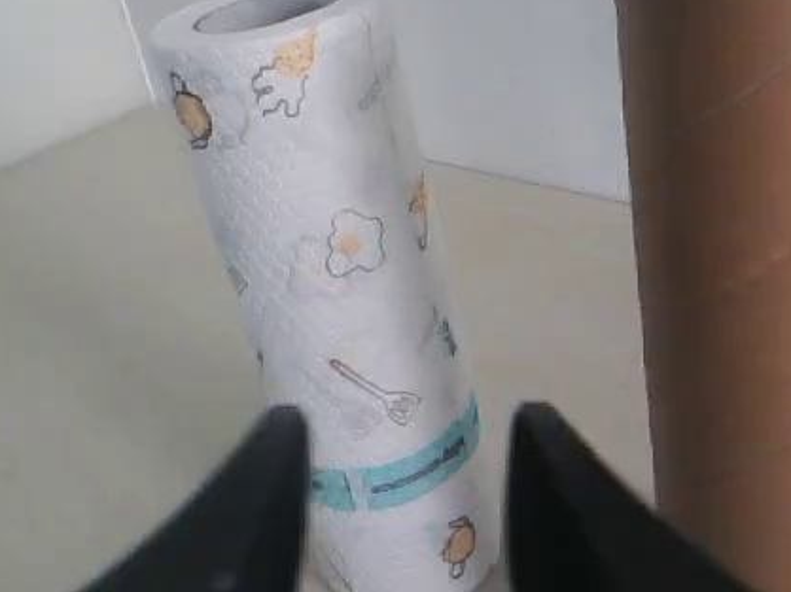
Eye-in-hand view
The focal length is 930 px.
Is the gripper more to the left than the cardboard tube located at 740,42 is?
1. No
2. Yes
2.
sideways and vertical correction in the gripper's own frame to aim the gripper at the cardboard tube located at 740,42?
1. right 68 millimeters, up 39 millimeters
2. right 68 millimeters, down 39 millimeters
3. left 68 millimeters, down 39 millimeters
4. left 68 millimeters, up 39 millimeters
1.
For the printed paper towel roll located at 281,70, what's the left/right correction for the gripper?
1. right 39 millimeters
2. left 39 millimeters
2.
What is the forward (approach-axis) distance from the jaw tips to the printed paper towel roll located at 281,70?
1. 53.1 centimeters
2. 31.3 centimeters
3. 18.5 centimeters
3.
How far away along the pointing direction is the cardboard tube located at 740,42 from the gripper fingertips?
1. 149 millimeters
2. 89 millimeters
2.
